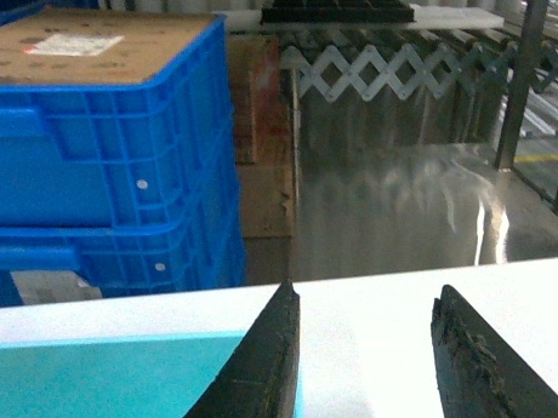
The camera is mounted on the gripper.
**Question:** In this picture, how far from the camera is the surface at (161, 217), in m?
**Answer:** approximately 0.533m

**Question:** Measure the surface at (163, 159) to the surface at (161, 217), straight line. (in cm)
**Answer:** approximately 6.5cm

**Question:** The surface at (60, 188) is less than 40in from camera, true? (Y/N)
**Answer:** Y

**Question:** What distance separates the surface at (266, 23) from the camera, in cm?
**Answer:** approximately 146.4cm

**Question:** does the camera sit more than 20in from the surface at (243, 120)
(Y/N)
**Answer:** Y

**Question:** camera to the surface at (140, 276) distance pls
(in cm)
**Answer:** approximately 56.9cm

